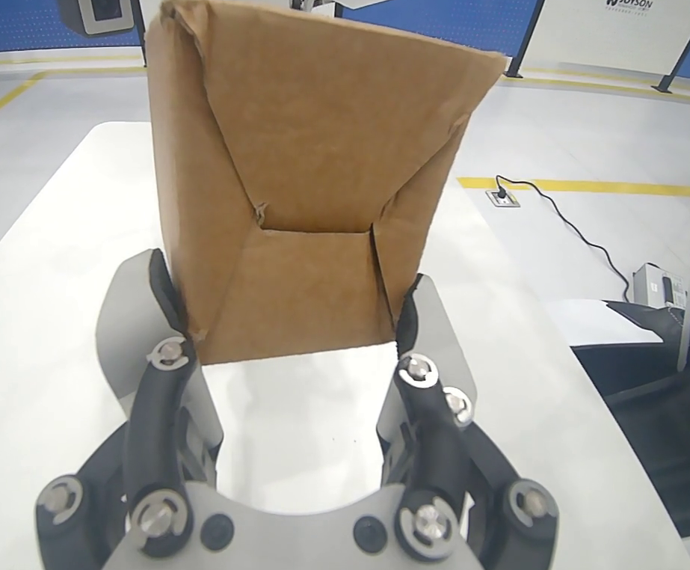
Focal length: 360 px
The spot at (x=615, y=549) is at a depth of 10 inches.
The depth at the spot at (x=625, y=355) is 28 inches.
Relative to the camera, the spot at (x=254, y=283) sits at a depth of 4 inches.
